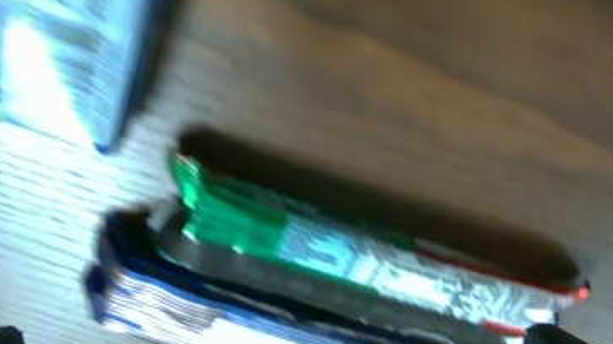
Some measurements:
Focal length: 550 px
[request] So how far away from us is pixel (608, 173) in this picture? (Unit: m) A rough figure will do. Just the number.
[reply] 0.17
[request] So how far away from us is the green bar near (371, 247) in this picture? (Unit: m) A rough figure will do. Just the number.
[reply] 0.16
[request] So how far away from us is pixel (385, 109) in this picture? (Unit: m) A rough figure will do. Just the number.
[reply] 0.16
[request] So how far away from us is the blue bar near (291, 334) in this picture? (Unit: m) A rough figure will do. Just the number.
[reply] 0.17
[request] So how far away from us is pixel (482, 156) in this picture? (Unit: m) A rough figure will do. Just the number.
[reply] 0.16
